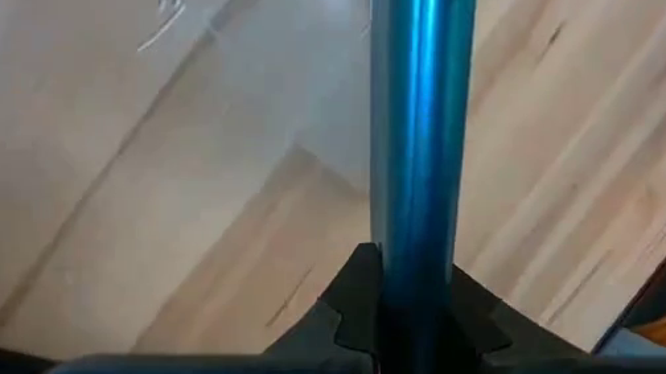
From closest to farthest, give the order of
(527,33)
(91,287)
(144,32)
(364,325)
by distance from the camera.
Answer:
1. (364,325)
2. (144,32)
3. (91,287)
4. (527,33)

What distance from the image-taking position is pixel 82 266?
144 mm

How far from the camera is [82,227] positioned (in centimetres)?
13.9

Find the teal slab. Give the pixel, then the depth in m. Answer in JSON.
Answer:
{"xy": [422, 144], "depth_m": 0.063}

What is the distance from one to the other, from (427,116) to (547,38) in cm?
16.5

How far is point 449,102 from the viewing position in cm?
6.1

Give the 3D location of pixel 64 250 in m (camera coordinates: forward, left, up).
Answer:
(0.139, 0.086, -0.020)

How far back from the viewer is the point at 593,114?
225 millimetres

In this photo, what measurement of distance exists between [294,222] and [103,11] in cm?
9.4

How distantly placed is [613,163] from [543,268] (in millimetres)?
77

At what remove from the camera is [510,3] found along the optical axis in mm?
175

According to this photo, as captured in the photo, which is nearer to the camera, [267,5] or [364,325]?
[364,325]

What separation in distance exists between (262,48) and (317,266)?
9.2cm

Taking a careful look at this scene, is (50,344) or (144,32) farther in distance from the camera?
(50,344)

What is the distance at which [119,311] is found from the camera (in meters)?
0.155

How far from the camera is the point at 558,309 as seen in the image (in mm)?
289

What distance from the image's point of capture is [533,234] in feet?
0.796

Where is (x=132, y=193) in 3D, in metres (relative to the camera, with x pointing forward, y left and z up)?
(0.141, 0.065, -0.002)
